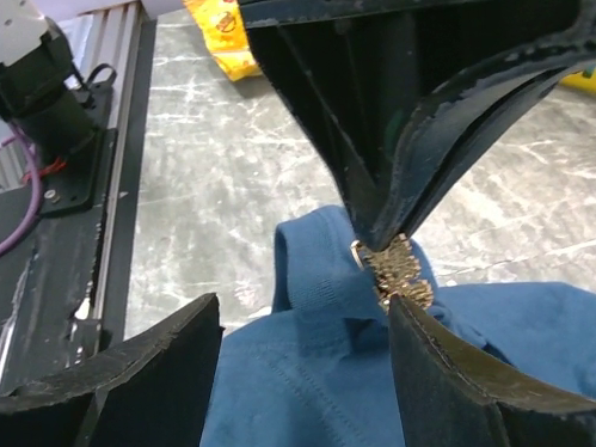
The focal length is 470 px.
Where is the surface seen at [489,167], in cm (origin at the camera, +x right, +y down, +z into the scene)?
(16.5, -4.8, 40.0)

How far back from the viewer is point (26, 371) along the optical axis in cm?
36.3

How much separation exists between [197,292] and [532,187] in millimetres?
287

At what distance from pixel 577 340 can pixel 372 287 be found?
0.202 metres

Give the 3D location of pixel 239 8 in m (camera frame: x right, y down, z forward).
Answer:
(-0.014, -0.052, 0.118)

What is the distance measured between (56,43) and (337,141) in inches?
15.25

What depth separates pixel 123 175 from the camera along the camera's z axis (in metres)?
0.488

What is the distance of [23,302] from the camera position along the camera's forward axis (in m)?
0.404

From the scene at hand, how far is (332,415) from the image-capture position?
17.3 cm

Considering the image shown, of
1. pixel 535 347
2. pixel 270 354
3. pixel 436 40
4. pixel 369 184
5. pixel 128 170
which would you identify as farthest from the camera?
pixel 128 170

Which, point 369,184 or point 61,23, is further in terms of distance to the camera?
point 61,23

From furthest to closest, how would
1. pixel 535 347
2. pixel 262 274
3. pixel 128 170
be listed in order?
1. pixel 128 170
2. pixel 262 274
3. pixel 535 347

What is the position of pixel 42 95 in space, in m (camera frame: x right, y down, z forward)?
(-0.236, -0.118, 0.447)

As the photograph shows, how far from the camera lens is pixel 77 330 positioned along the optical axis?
1.246 feet

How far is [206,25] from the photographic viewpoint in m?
0.544

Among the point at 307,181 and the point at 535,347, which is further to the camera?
the point at 307,181

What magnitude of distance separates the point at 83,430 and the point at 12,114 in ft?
1.507

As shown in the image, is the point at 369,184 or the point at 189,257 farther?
the point at 189,257

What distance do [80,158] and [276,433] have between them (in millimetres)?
418

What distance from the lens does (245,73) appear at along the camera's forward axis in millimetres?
506

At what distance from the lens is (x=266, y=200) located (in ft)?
1.401

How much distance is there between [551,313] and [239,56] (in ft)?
1.271

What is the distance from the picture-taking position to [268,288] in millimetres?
369
